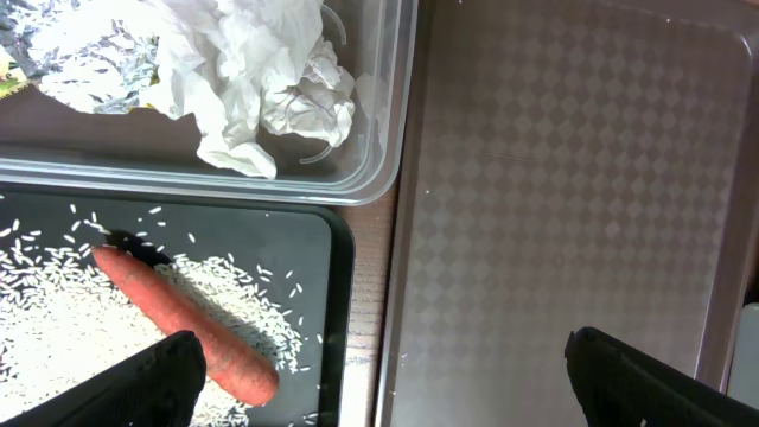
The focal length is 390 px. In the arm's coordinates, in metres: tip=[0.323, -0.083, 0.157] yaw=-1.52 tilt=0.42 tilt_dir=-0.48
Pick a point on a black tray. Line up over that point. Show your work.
Black tray: pixel (288, 237)
Going straight down, the gripper lands at: (325, 241)
Error right in the image ≈ -0.024 m
Error up in the image ≈ 0.003 m
Image right, in the arm's axes = (cos(yaw), sin(yaw)) = (cos(-1.52), sin(-1.52)) = (0.051, -0.999)
Image up, in the arm's axes = (-sin(yaw), cos(yaw)) = (0.999, 0.051)
Move = error right × image right + error up × image up = -0.024 × (0.051, -0.999) + 0.003 × (0.999, 0.051) = (0.002, 0.024) m
Goal = tip + move = (0.323, -0.083) + (0.002, 0.024) = (0.325, -0.059) m
Distance to move = √(0.002² + 0.024²) = 0.024 m
Lined up before the move (within 0.02 m)? 0.024 ≥ 0.02, so no
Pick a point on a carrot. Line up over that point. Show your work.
Carrot: pixel (241, 369)
Going straight down, the gripper lands at: (325, 241)
Error right in the image ≈ -0.052 m
Error up in the image ≈ -0.070 m
Image right, in the arm's axes = (cos(yaw), sin(yaw)) = (cos(-1.52), sin(-1.52)) = (0.051, -0.999)
Image up, in the arm's axes = (-sin(yaw), cos(yaw)) = (0.999, 0.051)
Move = error right × image right + error up × image up = -0.052 × (0.051, -0.999) + (-0.070) × (0.999, 0.051) = (-0.073, 0.048) m
Goal = tip + move = (0.323, -0.083) + (-0.073, 0.048) = (0.250, -0.035) m
Distance to move = √((-0.073)² + 0.048²) = 0.087 m
Lined up before the move (within 0.02 m)? 0.087 ≥ 0.02, so no
